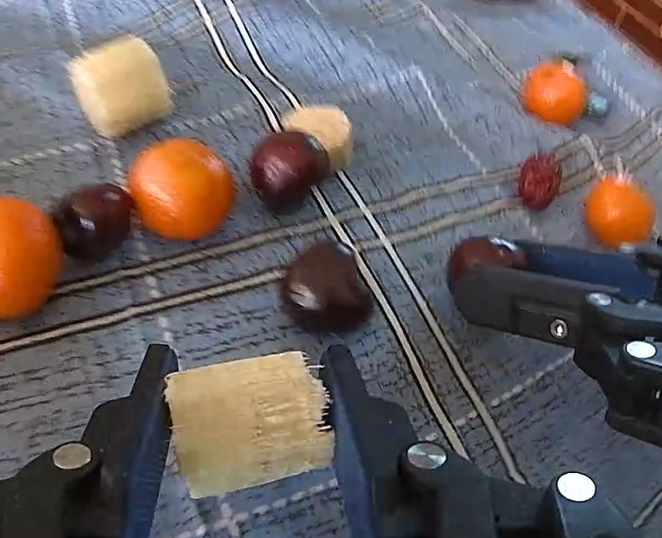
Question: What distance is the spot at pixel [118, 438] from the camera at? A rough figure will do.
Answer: 8 centimeters

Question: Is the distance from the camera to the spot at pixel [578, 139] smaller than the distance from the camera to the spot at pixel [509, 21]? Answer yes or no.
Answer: yes

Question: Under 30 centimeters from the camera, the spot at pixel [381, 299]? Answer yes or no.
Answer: yes

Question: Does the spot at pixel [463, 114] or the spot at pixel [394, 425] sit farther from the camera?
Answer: the spot at pixel [463, 114]

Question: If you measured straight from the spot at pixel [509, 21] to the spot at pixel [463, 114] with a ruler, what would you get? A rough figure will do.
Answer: 15 centimeters

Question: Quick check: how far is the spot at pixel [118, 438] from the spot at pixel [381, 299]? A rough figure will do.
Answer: 11 centimeters

